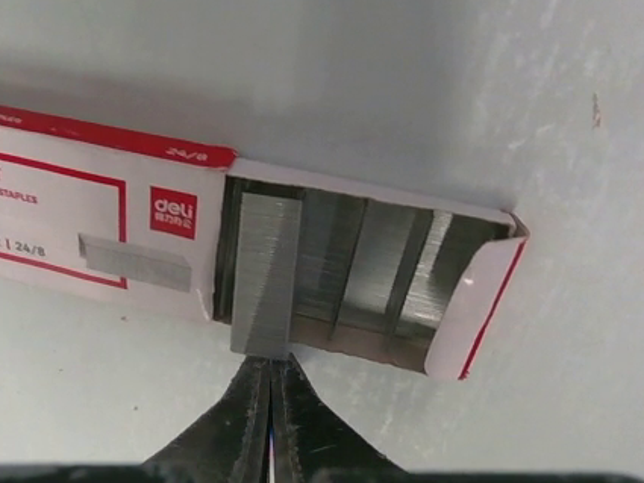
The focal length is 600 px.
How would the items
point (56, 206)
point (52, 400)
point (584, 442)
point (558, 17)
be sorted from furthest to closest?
point (52, 400), point (584, 442), point (56, 206), point (558, 17)

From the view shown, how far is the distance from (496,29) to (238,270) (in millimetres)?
65

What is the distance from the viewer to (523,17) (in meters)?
0.102

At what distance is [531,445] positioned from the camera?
0.148m

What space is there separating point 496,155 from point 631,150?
23 millimetres

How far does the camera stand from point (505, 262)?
0.114m

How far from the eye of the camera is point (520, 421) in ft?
0.473

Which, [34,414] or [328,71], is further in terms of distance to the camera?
[34,414]

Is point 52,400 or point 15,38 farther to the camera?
point 52,400

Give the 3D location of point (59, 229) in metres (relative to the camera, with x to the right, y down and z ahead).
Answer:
(-0.057, -0.003, 0.124)

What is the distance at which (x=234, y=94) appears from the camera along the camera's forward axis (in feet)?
0.376

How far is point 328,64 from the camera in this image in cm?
11.0

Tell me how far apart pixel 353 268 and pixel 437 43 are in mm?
46

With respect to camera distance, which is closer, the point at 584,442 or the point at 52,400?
the point at 584,442

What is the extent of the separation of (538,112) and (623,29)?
0.017 meters

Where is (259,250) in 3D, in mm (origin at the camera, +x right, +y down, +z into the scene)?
(-13, 2, 121)

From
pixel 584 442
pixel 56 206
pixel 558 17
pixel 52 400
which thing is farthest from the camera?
pixel 52 400

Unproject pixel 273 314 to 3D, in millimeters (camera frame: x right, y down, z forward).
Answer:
(-11, 16, 127)

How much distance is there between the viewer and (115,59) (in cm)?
11.5

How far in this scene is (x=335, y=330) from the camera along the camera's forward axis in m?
0.133

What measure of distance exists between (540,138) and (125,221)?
0.081m

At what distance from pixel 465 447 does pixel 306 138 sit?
90mm

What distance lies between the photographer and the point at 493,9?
0.334 ft
